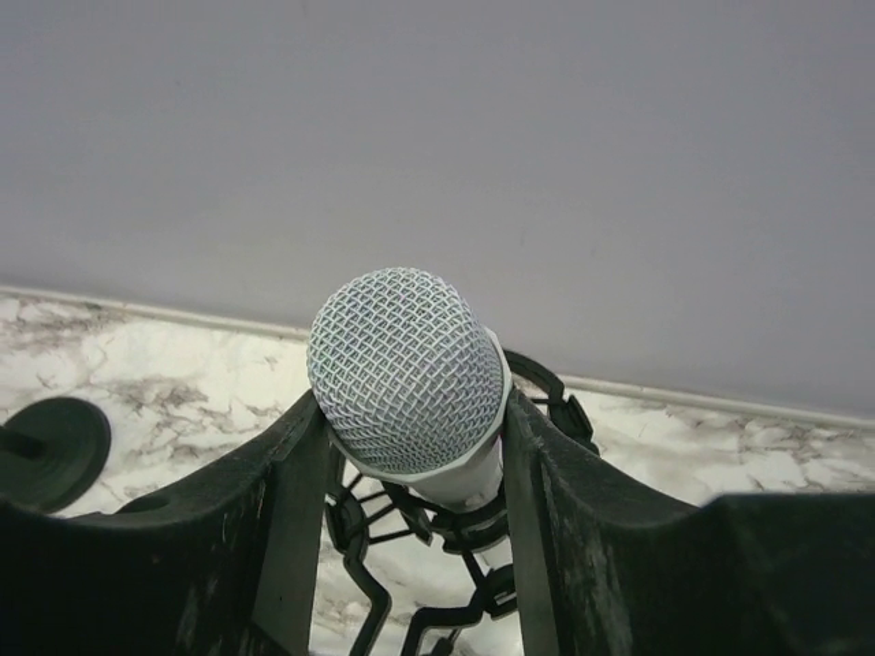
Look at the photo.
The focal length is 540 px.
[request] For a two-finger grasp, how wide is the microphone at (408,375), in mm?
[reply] around 49 mm
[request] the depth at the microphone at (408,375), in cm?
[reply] around 12 cm
